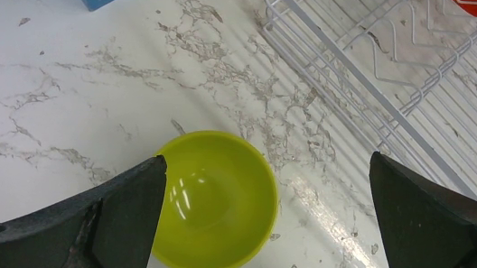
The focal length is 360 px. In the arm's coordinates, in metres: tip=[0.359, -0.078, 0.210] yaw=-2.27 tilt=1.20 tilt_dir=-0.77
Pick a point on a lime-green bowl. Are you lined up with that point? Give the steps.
Lime-green bowl: pixel (220, 203)
Going straight down, the gripper lands at: (233, 202)
Gap right in the picture ≈ -0.011 m
Gap up in the picture ≈ -0.001 m
Picture right, in the arm's axes = (cos(yaw), sin(yaw)) = (cos(-2.27), sin(-2.27)) = (-0.644, -0.765)
Picture up, in the arm's axes = (-sin(yaw), cos(yaw)) = (0.765, -0.644)
Move = gap right · picture right + gap up · picture up = -0.011 · (-0.644, -0.765) + (-0.001) · (0.765, -0.644) = (0.006, 0.009) m
Goal = tip + move = (0.359, -0.078) + (0.006, 0.009) = (0.365, -0.069) m
Length of the move = √(0.006² + 0.009²) = 0.011 m
Lined up (within 0.02 m)? 0.011 < 0.02, so yes
